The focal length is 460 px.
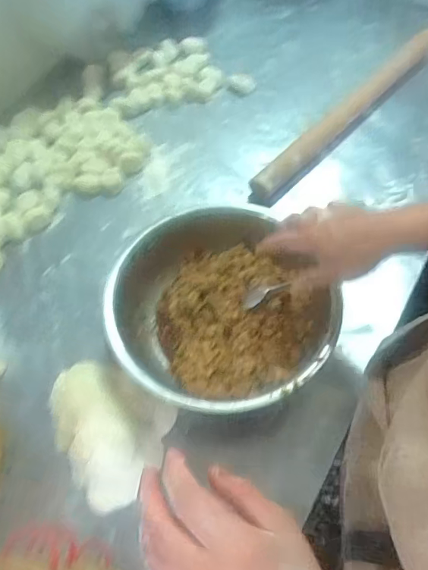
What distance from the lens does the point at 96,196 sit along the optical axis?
29.06 inches

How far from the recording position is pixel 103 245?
2.278ft

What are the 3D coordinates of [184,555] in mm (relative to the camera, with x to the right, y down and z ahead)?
(-17, 155, 263)

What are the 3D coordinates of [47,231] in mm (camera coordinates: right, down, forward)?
(-258, -83, 710)

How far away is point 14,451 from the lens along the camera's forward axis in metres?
0.539

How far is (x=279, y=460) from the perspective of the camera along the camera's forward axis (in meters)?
0.638

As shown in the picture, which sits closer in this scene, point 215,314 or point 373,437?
point 373,437

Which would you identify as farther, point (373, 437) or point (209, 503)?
point (373, 437)

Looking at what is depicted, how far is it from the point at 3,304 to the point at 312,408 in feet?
1.492

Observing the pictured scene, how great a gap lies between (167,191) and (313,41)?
480 millimetres

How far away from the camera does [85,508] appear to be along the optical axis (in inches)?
19.97

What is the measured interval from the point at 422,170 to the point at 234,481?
2.052 ft

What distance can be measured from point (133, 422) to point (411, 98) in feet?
2.379

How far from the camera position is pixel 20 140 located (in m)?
0.798

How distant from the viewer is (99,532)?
494mm

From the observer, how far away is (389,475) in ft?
0.859

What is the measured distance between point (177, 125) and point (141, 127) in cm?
6.6

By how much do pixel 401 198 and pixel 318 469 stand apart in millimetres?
428

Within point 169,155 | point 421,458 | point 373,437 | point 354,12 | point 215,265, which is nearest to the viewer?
point 421,458

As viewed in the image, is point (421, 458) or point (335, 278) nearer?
point (421, 458)

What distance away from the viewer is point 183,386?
54.4cm

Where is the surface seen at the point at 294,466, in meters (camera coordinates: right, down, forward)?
(0.111, 0.253, 0.637)

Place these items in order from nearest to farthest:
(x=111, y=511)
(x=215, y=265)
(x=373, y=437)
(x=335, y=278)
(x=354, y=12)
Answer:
1. (x=373, y=437)
2. (x=335, y=278)
3. (x=111, y=511)
4. (x=215, y=265)
5. (x=354, y=12)
